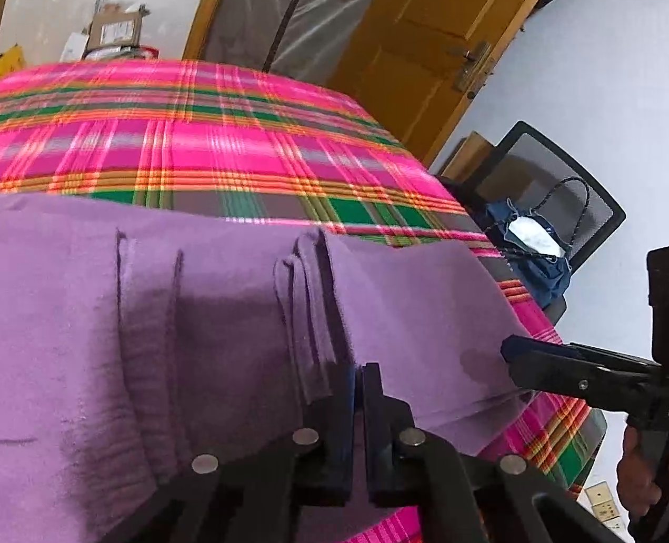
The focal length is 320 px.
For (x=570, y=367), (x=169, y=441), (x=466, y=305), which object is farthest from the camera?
(x=466, y=305)

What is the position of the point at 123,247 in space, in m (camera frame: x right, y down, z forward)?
(-0.105, -0.013, 0.136)

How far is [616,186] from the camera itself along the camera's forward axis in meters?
0.654

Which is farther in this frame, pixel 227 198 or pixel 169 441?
pixel 227 198

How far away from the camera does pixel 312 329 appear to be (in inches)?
6.25

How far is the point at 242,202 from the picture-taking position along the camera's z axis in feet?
0.776

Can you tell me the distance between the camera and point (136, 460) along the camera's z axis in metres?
0.082

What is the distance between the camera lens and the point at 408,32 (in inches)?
40.12

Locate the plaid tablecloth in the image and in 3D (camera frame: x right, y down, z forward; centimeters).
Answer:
[178,139], at (-15.2, -12.8, 26.7)

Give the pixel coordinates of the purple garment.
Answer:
[72, 339]

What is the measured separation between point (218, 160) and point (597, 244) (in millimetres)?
877

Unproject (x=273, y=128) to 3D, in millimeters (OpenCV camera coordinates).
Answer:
(-76, -173, 359)

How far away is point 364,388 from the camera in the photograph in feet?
0.331

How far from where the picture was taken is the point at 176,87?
1.192 feet

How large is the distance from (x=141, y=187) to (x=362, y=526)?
25.2 cm

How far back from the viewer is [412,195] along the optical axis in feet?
1.215

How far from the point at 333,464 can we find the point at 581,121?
1.155 meters

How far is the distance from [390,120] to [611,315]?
101.7cm

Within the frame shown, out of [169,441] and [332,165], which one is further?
[332,165]
